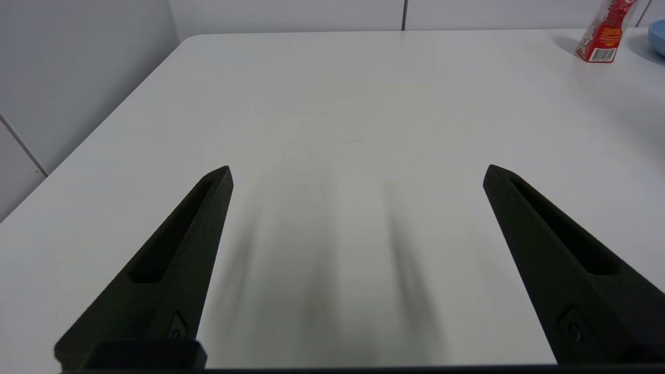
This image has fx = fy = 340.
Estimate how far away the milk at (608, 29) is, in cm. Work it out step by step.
True size ≈ 4.0 cm
Edges: (592, 22), (621, 35)
Size in the image = √((621 − 592)² + (35 − 22)²) = 32 px
Depth = focal length × true size / size in the image = 340 × 4.0 / 32 = 42.5 cm
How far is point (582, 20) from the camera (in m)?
0.57
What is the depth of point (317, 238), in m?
0.24
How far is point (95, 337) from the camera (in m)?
0.06
